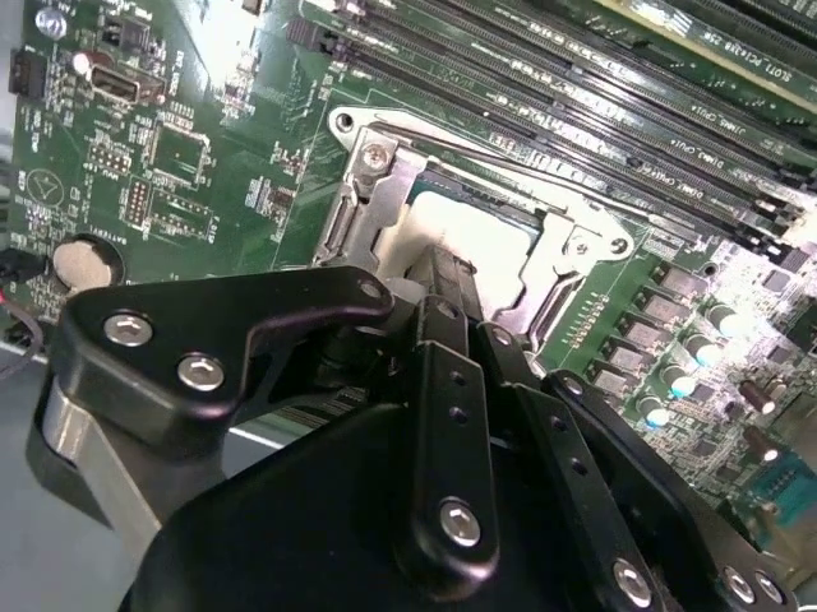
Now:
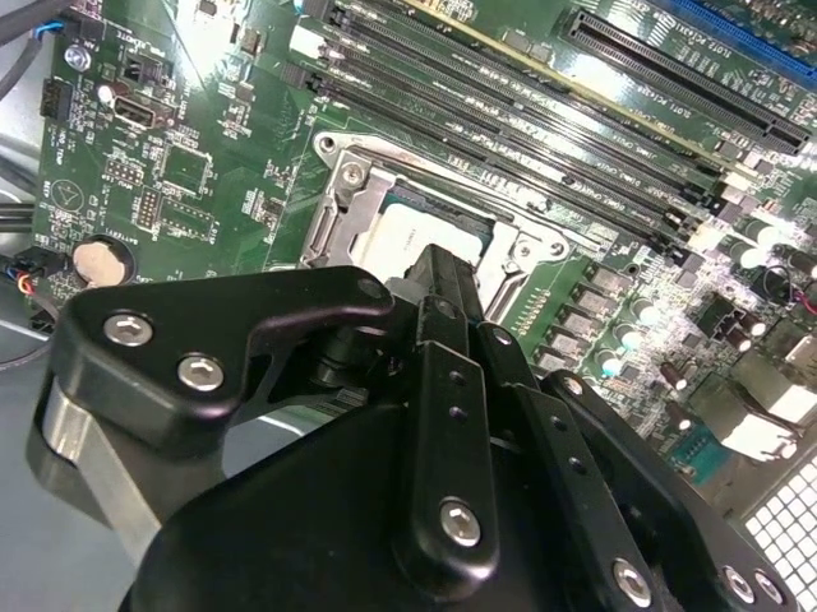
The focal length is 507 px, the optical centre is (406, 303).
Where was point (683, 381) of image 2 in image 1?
[771, 404]
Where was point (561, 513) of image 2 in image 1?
on the gripper
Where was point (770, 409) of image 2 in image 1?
out of view
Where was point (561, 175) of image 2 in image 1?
[626, 155]
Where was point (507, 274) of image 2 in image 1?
[559, 276]
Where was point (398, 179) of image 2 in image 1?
[430, 162]
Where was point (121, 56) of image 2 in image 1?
[101, 20]
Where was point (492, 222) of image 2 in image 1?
[541, 214]
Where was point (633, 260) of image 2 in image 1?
[711, 259]
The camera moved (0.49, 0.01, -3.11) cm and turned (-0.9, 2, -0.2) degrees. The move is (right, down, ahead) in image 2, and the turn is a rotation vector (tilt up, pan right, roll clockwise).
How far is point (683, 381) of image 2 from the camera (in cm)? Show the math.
Match in image 1: (771, 404)
Lens distortion: small
Without the rotation = (771, 404) rotated by (0.9, -2, 0.2) degrees = (743, 395)
Shift in x = 743 − 683 = 60 px
Pixels from centre = 743 − 406 = 337 px
Depth = (focal length × move right − pixels from centre × move ahead) / shift = (507 × 0.49 − 337 × (-3.11)) / 60 = (248.43 − (-1048.07)) / 60 = 1296.5 / 60 = 21.6 cm
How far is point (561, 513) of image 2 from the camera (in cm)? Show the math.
Match in image 1: it moves with the camera, so can't triangulate
Depth by eye ≈ 7.4 cm
